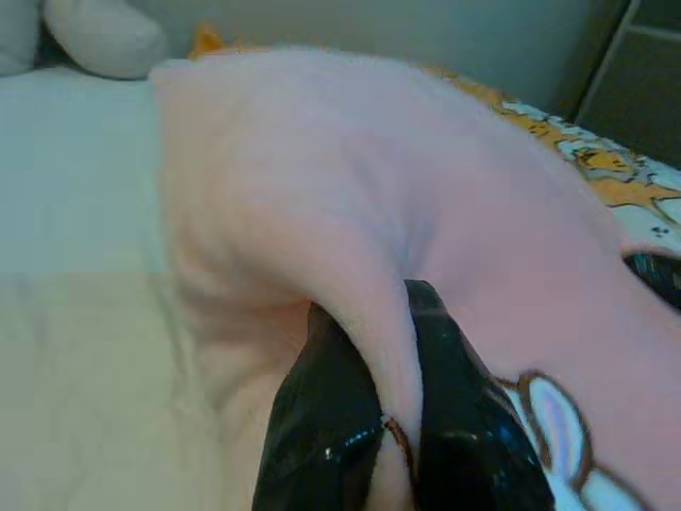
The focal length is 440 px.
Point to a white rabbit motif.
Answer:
(553,425)

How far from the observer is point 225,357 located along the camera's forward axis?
0.450 feet

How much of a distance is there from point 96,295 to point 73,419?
0.410 ft

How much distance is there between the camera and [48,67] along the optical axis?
883 mm

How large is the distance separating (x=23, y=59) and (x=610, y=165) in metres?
1.13

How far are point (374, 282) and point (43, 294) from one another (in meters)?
0.41

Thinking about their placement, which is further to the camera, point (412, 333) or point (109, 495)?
point (109, 495)

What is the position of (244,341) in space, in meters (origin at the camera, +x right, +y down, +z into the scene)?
(-0.029, 0.025, 0.125)

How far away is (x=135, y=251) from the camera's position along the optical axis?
17.16 inches

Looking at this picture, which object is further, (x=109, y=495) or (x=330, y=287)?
(x=109, y=495)

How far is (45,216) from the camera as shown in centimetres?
46.7

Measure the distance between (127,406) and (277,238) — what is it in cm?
28.5

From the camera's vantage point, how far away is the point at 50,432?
0.28 meters

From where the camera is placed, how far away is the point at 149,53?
88.9 cm

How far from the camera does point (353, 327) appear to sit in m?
0.06

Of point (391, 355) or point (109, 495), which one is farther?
point (109, 495)

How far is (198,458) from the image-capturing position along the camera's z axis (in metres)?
0.28

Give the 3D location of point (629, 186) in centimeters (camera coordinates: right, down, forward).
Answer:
(46.0, -11.1, 69.6)
